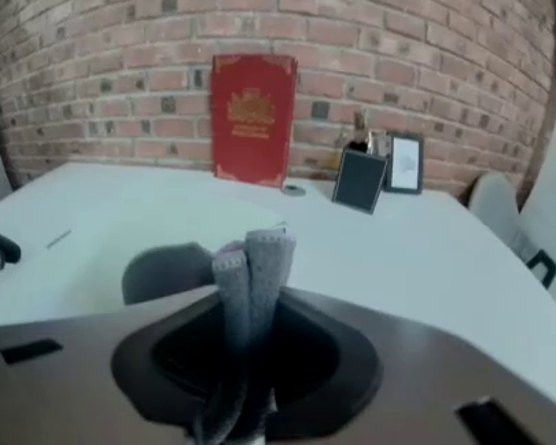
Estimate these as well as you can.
**Question:** Find the depth of the spot at (205, 125). (Unit: cm)
**Answer:** 44.6 cm

**Question:** Tell me the distance from the camera to the spot at (290, 319). (Unit: cm)
**Answer:** 9.3 cm

**Question:** Quick one: depth of the spot at (265, 335) (cm)?
**Answer:** 10.4 cm

**Question:** The cloth at (250, 276) and the spot at (265, 335): distance (cm)?
**Answer:** 3.5 cm

**Question:** Compare the depth of the spot at (155, 96) and the cloth at (250, 276); which is closer to the camera?
**Answer:** The cloth at (250, 276)

**Question:** Please estimate how far the spot at (357, 309) lies from the spot at (159, 151). (Unit: cm)
**Answer:** 57.1 cm

**Question:** Let me know the depth of the spot at (159, 151). (Unit: cm)
**Answer:** 47.9 cm

